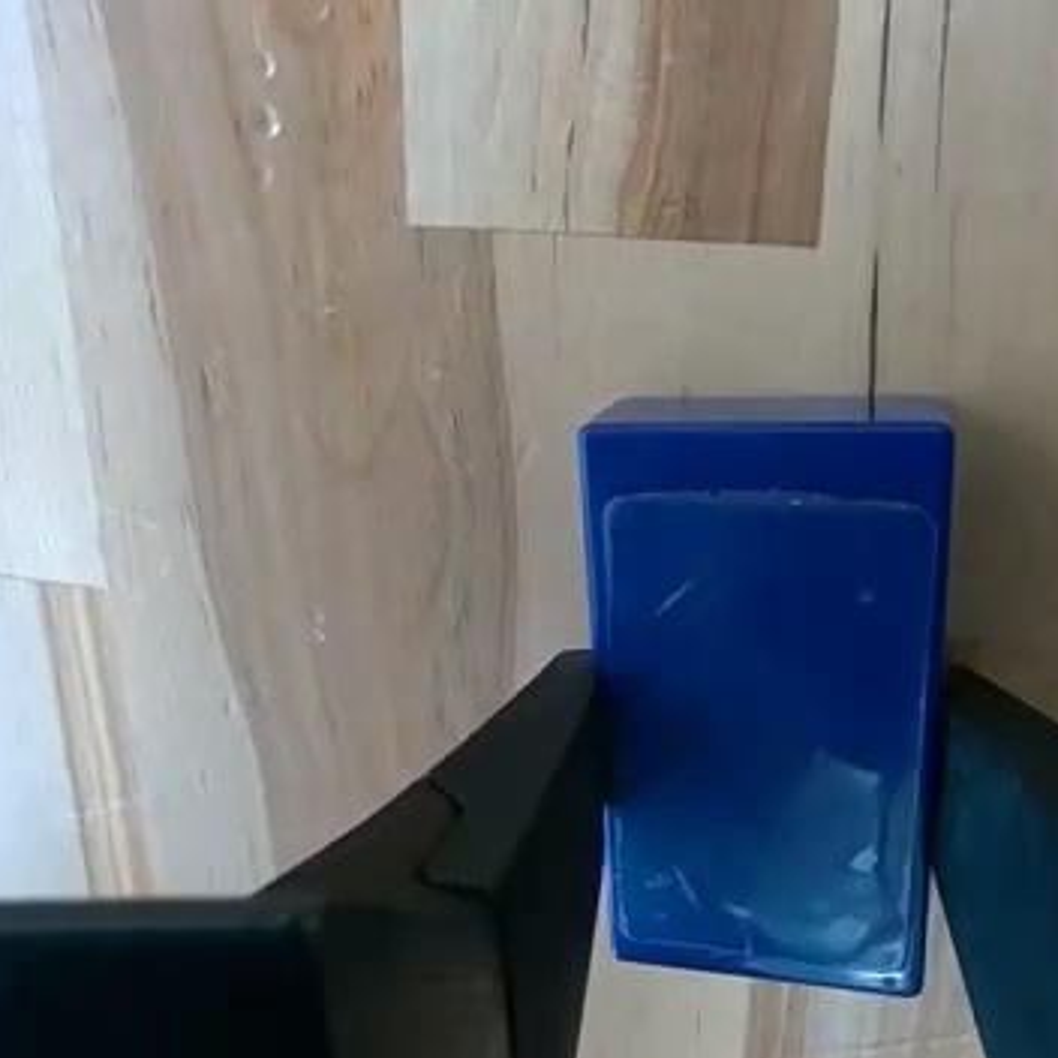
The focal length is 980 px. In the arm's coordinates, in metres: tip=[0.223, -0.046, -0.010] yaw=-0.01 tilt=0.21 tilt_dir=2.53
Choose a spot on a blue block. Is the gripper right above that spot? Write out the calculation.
Blue block: pixel (767, 692)
Spot straight below the gripper: (757, 717)
Gap right in the image: about 0.003 m
Gap up in the image: about 0.012 m
Image right, in the arm's axes = (cos(yaw), sin(yaw)) = (cos(-0.01), sin(-0.01)) = (1.000, -0.010)
Image up, in the arm's axes = (-sin(yaw), cos(yaw)) = (0.010, 1.000)
Move = gap right * image right + gap up * image up = 0.003 * (1.000, -0.010) + 0.012 * (0.010, 1.000) = (0.003, 0.012) m
New position = tip + move = (0.223, -0.046) + (0.003, 0.012) = (0.226, -0.034) m
Length of the move = sqrt(0.003^2 + 0.012^2) = 0.012 m
Lined up (within 0.02 m)? 0.012 < 0.02, so yes
